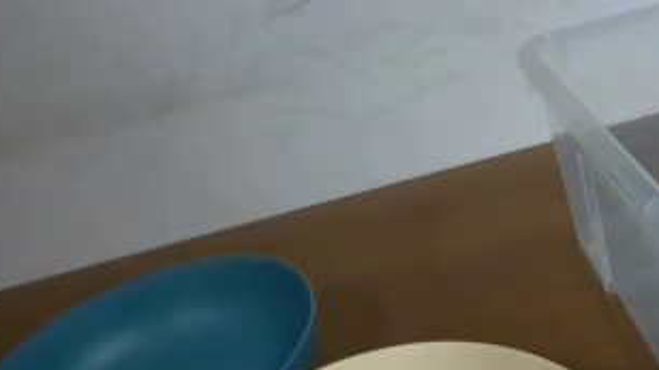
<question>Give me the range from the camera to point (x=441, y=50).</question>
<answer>580 mm.</answer>
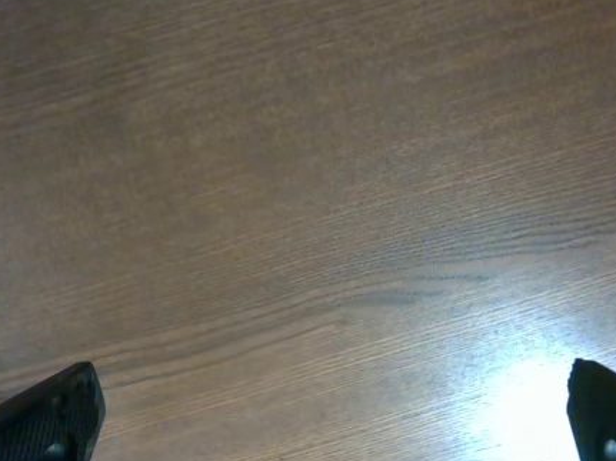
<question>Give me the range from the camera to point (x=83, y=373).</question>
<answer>92 mm.</answer>
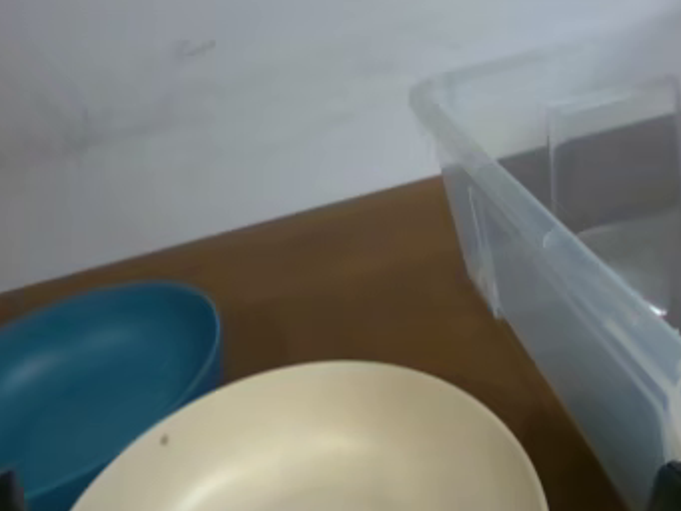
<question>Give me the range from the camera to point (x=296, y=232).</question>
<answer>596 mm.</answer>
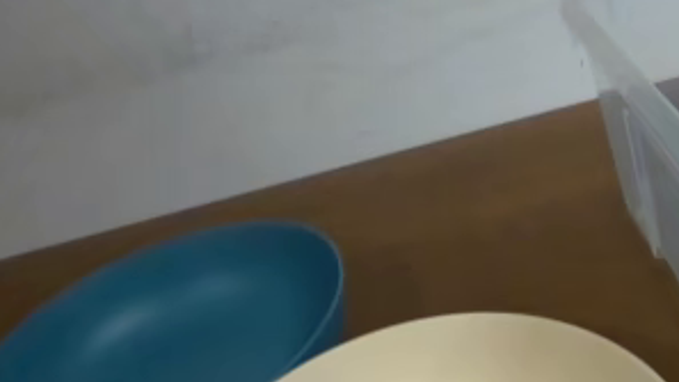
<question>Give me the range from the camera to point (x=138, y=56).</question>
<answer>601 mm.</answer>
